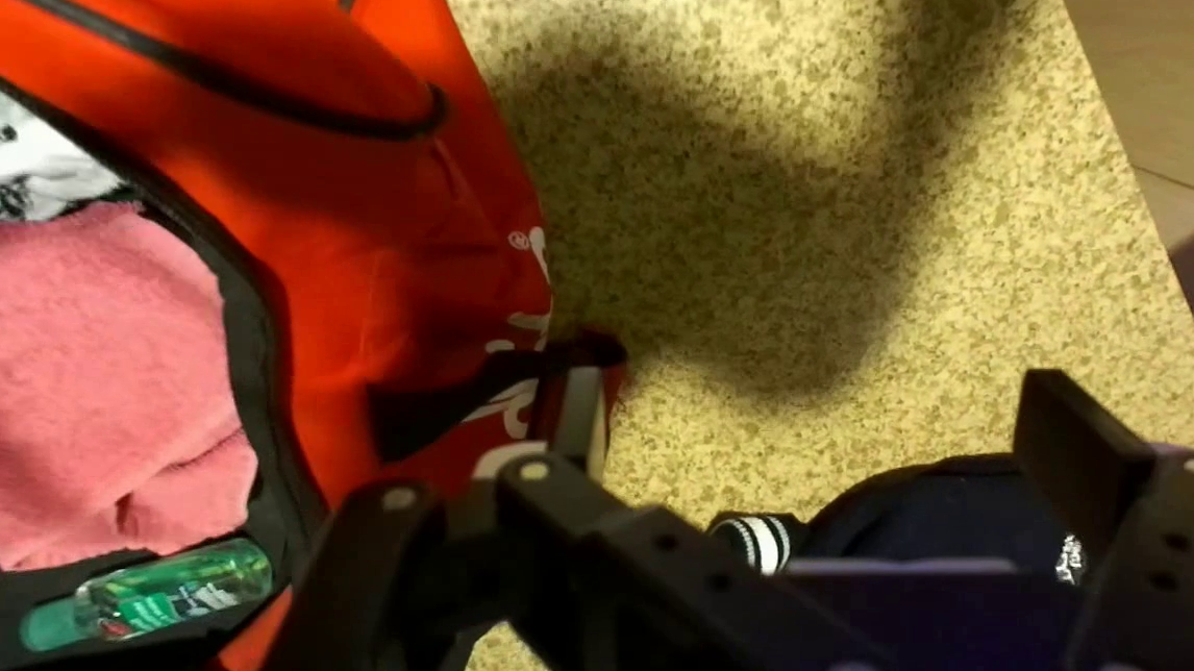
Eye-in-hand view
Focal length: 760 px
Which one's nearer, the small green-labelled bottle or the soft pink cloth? soft pink cloth
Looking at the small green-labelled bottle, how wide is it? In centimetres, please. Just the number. 3.5
